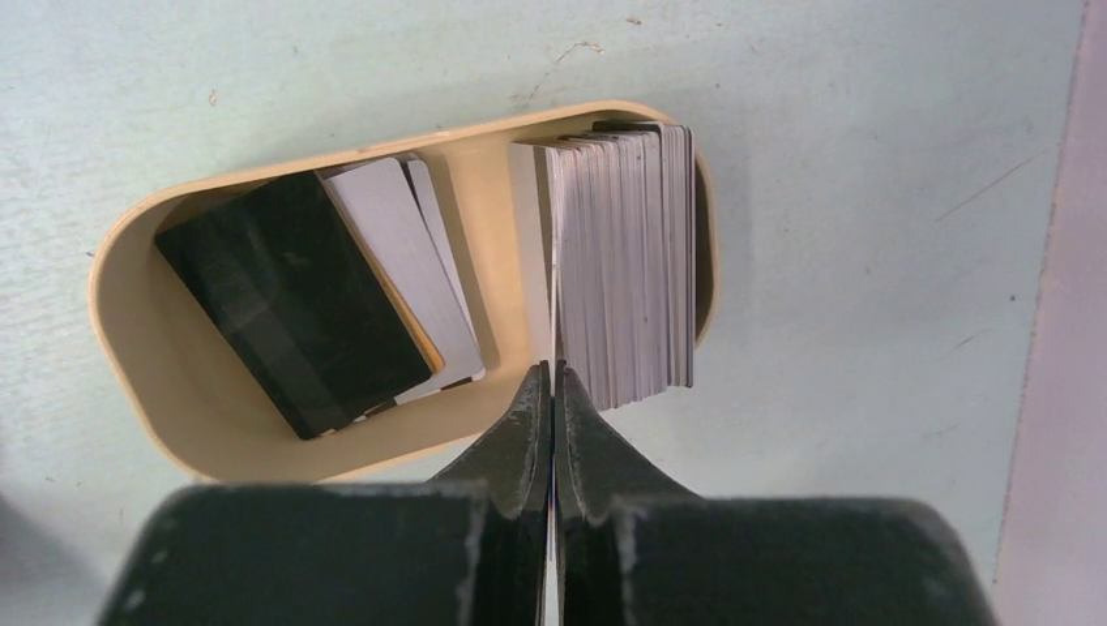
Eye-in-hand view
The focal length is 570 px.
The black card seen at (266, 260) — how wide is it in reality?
52 mm
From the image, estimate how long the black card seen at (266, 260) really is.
85 mm
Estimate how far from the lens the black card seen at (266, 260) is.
183 mm
